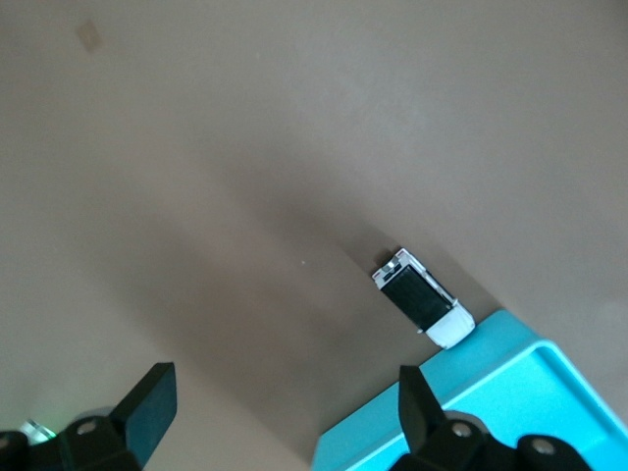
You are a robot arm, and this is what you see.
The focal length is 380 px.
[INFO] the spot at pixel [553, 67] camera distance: 39.1cm
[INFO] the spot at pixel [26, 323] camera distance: 51.8cm
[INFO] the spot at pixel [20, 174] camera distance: 47.2cm
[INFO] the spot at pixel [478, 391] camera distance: 47.7cm
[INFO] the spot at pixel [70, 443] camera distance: 10.0cm
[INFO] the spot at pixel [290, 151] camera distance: 43.5cm
